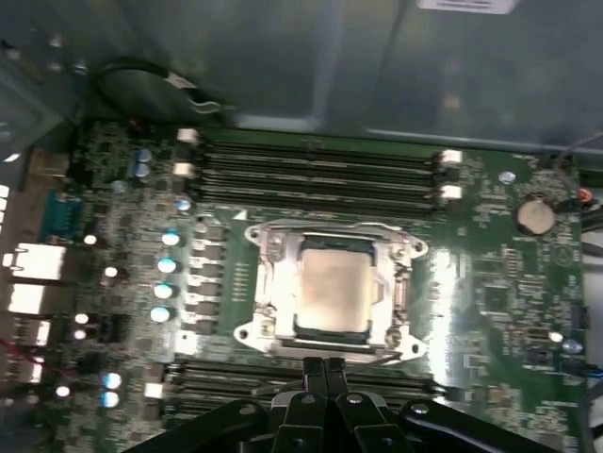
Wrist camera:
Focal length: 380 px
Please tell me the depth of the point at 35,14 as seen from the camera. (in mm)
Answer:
~141 millimeters.
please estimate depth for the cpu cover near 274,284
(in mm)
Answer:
~204 millimeters.
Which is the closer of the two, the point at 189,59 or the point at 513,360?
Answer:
The point at 189,59.
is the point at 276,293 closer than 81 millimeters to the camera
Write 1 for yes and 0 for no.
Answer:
0
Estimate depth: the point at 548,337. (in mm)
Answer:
~204 millimeters.
